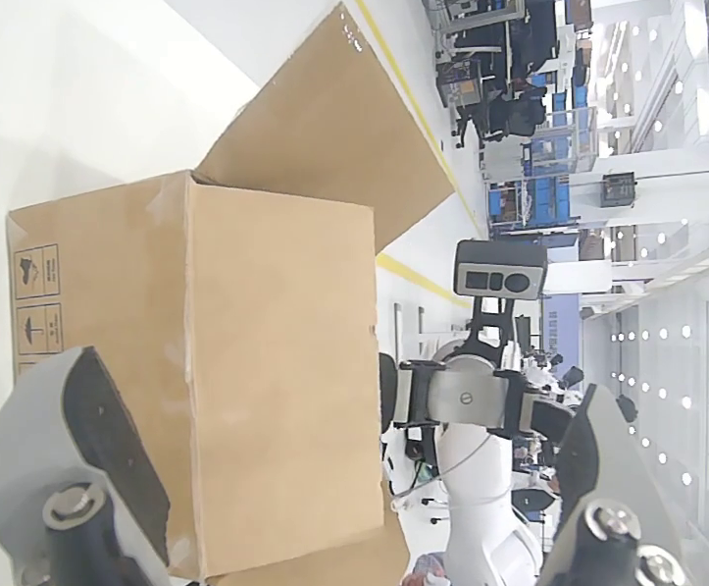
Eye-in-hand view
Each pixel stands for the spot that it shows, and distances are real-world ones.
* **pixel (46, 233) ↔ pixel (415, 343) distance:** 342 cm
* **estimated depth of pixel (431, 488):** 364 cm
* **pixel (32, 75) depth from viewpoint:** 37 cm
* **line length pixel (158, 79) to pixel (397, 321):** 283 cm
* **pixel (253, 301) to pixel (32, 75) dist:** 26 cm
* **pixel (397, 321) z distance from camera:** 325 cm
